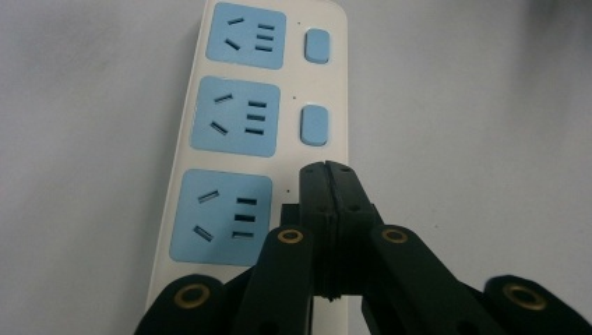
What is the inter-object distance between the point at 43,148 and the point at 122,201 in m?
0.046

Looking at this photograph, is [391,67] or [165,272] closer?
[165,272]

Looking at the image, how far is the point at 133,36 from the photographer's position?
0.168m

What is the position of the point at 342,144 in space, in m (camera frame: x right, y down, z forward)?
(0.020, -0.010, 0.133)

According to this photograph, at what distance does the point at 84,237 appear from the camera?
5.24 inches

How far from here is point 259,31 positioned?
14.5cm

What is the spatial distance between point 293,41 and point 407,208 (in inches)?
4.05

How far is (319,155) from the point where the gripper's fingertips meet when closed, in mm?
21

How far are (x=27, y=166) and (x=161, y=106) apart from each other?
65 mm

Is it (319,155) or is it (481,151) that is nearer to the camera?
(319,155)

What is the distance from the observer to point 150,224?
0.139m

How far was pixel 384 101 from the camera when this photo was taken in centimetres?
17.9

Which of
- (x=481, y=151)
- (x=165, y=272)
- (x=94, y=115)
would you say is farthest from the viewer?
(x=481, y=151)

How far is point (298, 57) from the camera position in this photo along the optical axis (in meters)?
0.143

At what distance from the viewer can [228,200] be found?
0.118 meters

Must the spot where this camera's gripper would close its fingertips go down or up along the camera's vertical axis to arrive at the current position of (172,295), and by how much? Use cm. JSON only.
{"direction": "down", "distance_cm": 1.6}

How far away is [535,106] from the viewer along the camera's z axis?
0.196 meters

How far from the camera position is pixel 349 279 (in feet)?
0.251

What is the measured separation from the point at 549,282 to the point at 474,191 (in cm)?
5.9

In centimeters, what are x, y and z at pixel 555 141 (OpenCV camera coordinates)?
(16.3, -1.6, 19.0)

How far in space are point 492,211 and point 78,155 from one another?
8.51 inches

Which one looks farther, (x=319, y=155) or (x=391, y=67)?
(x=391, y=67)

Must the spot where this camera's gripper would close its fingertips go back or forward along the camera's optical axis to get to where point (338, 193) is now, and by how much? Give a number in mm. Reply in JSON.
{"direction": "back", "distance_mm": 31}

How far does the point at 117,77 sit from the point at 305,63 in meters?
0.099

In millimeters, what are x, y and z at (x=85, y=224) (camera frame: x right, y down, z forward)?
(-94, 25, 135)

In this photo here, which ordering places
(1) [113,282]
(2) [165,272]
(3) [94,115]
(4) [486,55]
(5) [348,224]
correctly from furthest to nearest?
(4) [486,55], (3) [94,115], (1) [113,282], (2) [165,272], (5) [348,224]

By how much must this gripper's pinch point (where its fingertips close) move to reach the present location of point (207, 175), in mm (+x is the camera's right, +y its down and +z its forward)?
(-45, -5, 6)
